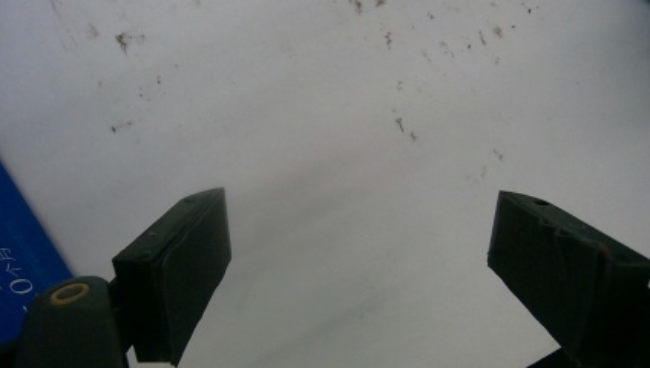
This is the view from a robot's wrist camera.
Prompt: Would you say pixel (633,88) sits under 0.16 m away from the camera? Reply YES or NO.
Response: NO

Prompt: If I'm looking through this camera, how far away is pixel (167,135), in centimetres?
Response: 16.5 cm

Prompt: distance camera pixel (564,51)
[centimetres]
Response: 19.0 cm

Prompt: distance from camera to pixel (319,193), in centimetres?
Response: 17.6 cm

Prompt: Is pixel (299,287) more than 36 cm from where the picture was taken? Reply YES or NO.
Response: NO

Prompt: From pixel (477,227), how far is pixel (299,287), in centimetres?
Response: 10.5 cm

